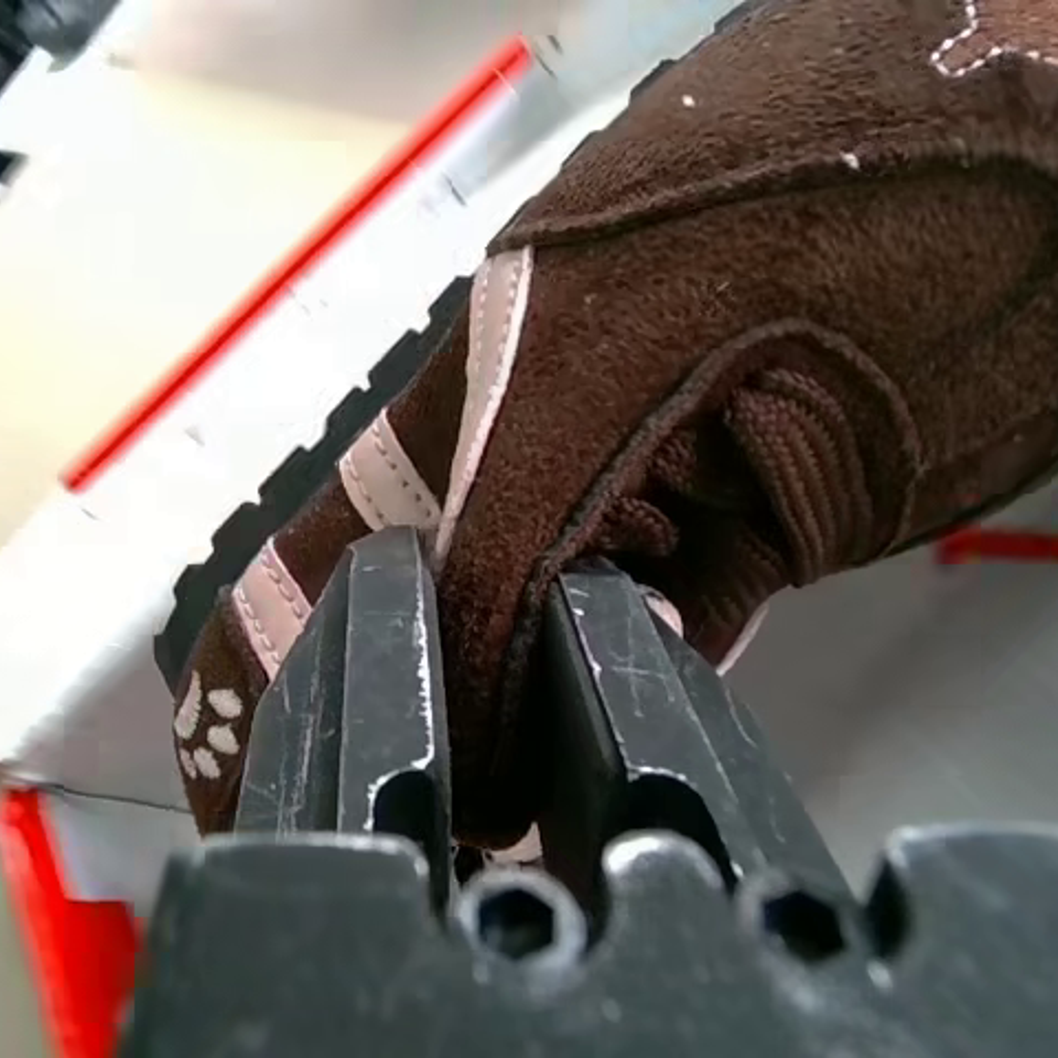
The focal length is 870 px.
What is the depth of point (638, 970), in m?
0.046
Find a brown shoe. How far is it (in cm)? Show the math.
Position in the image: (801, 320)
Endpoints: (523, 212), (779, 590)
Size in the image = √((779 - 523)² + (590 - 212)²) = 457 px
True size ≈ 5.0 cm
Distance from the camera = focal length · true size / size in the image = 870 · 5.0 / 457 = 9.5 cm
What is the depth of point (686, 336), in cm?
8.8
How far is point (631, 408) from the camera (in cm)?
8.8
